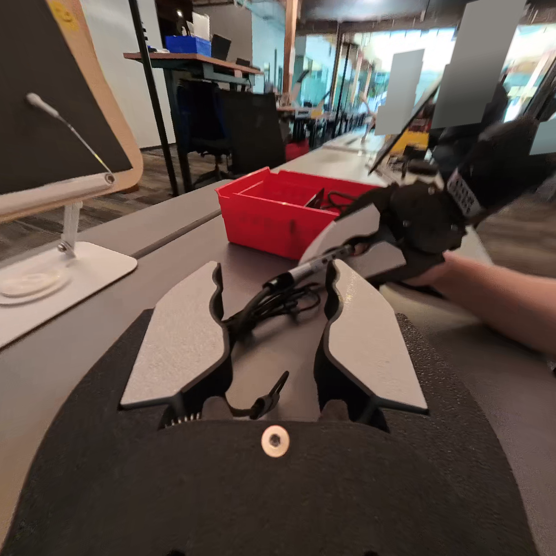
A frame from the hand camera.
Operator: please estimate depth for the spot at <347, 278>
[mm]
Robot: 110 mm.
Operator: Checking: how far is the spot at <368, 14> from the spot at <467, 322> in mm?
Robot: 6803 mm.
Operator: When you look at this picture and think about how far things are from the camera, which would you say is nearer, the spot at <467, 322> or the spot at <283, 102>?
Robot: The spot at <467, 322>.
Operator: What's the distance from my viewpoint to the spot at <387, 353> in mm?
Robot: 74 mm.
